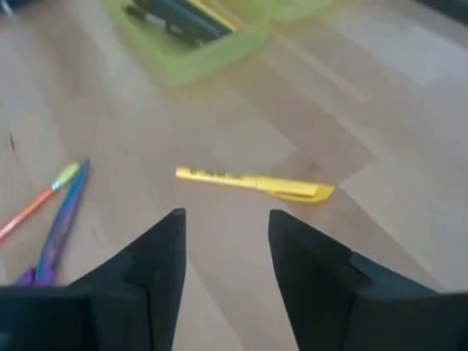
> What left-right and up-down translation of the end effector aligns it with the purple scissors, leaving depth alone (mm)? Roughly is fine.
144 millimetres to the left, 116 millimetres down
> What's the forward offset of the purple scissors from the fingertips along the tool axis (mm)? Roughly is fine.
118 millimetres
